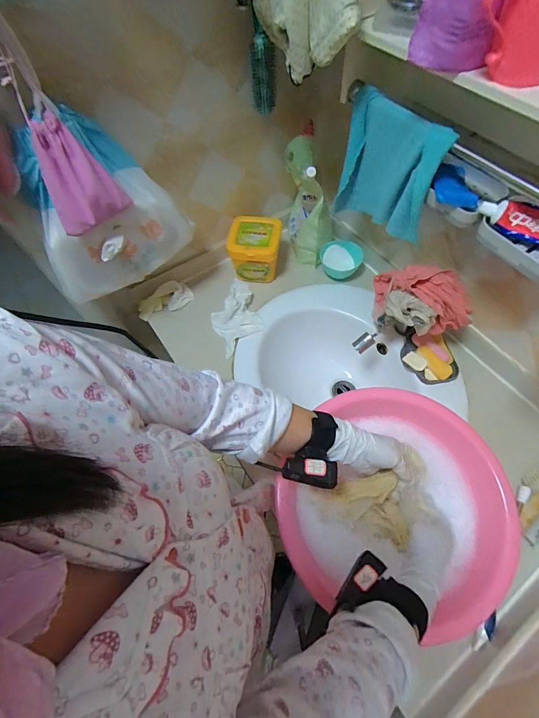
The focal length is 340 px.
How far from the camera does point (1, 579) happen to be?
15.0cm

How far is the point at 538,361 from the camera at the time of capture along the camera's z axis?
64.7 cm

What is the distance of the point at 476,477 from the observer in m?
0.534

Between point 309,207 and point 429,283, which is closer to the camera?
point 429,283

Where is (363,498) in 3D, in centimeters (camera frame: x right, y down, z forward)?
(14.6, 21.7, 53.8)

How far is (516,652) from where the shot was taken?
1.488ft

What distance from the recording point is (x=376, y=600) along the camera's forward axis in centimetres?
39.2

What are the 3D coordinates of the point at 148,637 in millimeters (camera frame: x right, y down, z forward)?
(-70, 162, 201)

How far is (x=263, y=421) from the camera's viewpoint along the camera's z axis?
423mm

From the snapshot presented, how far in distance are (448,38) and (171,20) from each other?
14.04 inches

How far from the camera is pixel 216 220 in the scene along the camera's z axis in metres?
0.812

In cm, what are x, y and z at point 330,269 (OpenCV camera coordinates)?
(15.0, -22.0, 84.9)

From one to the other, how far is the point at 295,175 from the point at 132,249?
14.43 inches

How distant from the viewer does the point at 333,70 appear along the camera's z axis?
2.059ft

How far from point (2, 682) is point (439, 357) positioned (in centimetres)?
73.2

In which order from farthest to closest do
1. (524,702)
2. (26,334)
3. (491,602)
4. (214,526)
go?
(491,602) > (524,702) > (214,526) > (26,334)

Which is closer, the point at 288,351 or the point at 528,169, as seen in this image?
the point at 528,169

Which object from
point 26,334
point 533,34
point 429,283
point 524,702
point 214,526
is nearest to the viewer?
point 26,334

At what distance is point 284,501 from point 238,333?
37.5cm

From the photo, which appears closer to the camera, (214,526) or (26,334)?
(26,334)

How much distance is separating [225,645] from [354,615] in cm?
19.3

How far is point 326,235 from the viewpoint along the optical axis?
799mm

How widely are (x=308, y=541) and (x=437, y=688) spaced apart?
0.262m
